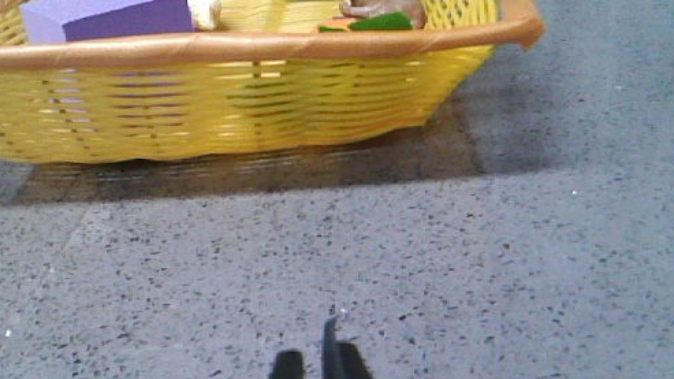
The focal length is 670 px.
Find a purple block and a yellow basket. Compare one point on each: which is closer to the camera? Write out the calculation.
Purple block: pixel (133, 6), depth ~ 29.9 cm
Yellow basket: pixel (263, 84), depth ~ 26.6 cm
Compare the depths: 26.6 < 29.9
Answer: yellow basket
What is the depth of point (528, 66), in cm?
39.5
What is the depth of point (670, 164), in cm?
28.7
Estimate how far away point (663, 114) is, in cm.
32.7
